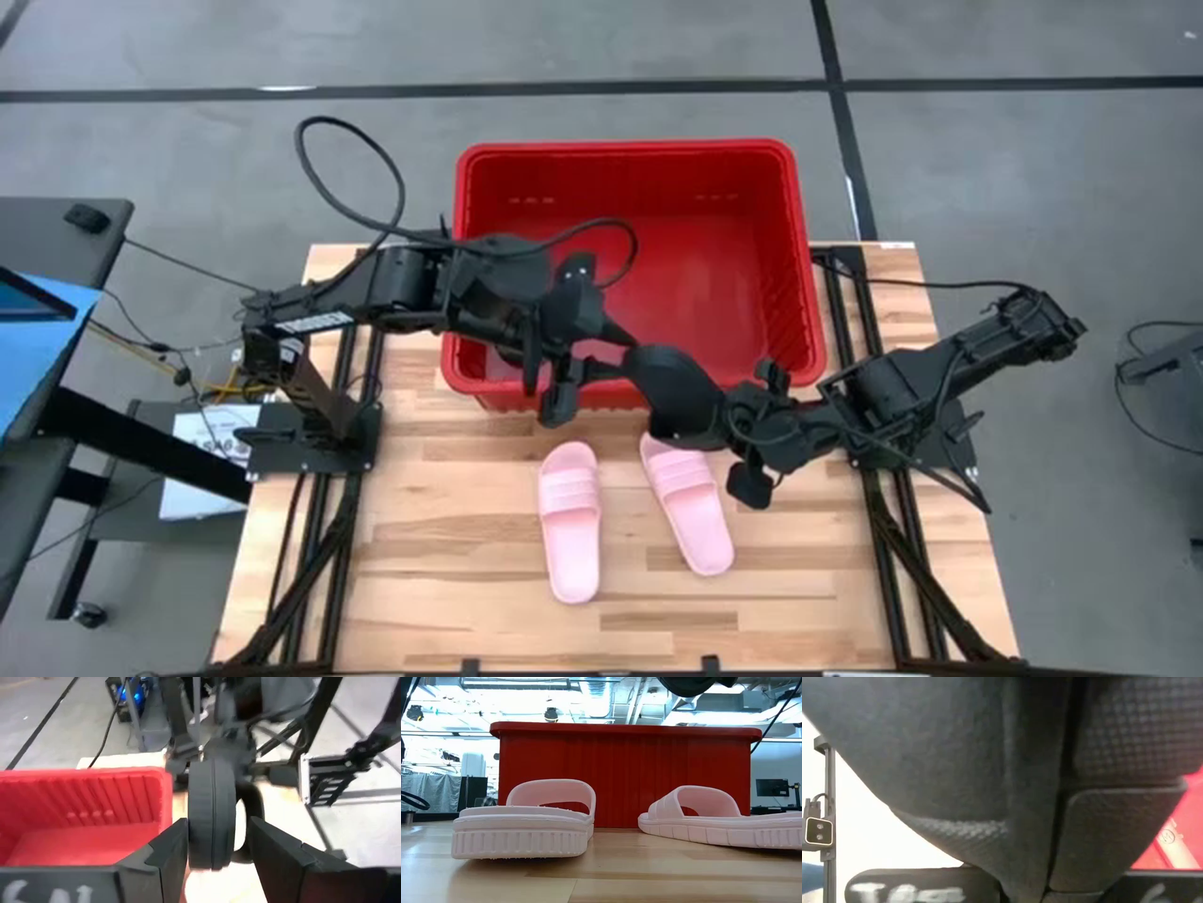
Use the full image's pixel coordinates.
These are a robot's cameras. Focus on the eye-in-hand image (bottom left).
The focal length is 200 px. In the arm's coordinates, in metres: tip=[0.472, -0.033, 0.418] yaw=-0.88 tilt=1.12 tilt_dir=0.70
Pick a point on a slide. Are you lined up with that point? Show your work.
Slide: at (212, 818)
Spot straight below the gripper: (220, 827)
Gap right in the picture ≈ -0.005 m
Gap up in the picture ≈ 0.000 m
Picture right, in the arm's axes = (cos(yaw), sin(yaw)) = (cos(-0.88), sin(-0.88)) = (0.637, -0.771)
Picture up, in the arm's axes = (-sin(yaw), cos(yaw)) = (0.771, 0.637)
Move = gap right * picture right + gap up * picture up = -0.005 * (0.637, -0.771) + 0.000 * (0.771, 0.637) = (-0.003, 0.004) m
Target = tip + move = (0.472, -0.033) + (-0.003, 0.004) = (0.469, -0.029) m
Distance to move = sqrt((-0.003)^2 + 0.004^2) = 0.005 m
Lined up (within 0.02 m)? 0.005 < 0.02, so yes
